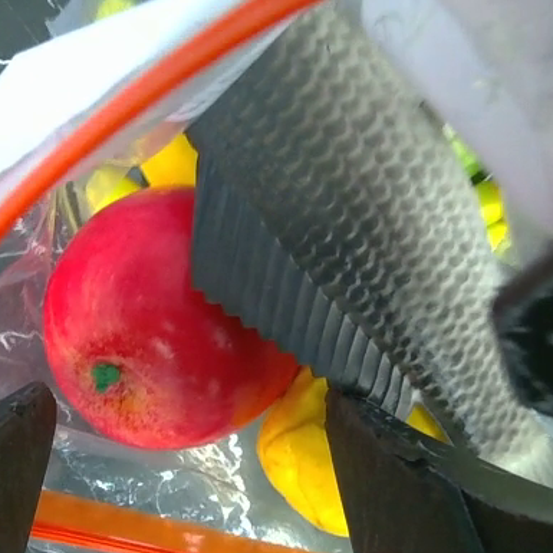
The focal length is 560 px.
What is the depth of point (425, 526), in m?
0.086
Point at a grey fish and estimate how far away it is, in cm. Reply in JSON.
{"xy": [329, 145], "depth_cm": 9.6}
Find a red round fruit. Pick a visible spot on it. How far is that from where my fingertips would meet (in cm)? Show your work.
Where the fingertips would meet: at (188, 396), depth ≈ 14.9 cm
Red round fruit: at (163, 372), depth ≈ 13.6 cm
Forward = object depth − fingertip depth = 13.6 − 14.9 = -1.3 cm
Right of the fingertips ≈ -0.6 cm
Down from the fingertips ≈ -0.8 cm
Straight-line distance = √(forward² + right² + down²) = √((-1.3)² + (-0.6)² + (-0.8)²) = 1.6 cm
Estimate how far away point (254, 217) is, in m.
0.107
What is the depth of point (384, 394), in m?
0.131
